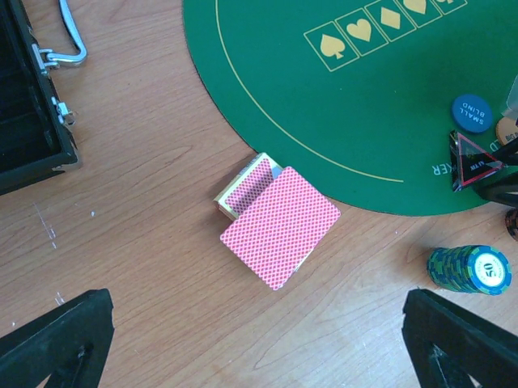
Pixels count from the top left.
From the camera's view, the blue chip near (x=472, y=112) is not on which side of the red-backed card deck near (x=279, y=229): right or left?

left

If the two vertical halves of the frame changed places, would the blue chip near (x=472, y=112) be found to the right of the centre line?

no

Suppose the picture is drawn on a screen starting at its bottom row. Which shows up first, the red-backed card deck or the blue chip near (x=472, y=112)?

the red-backed card deck

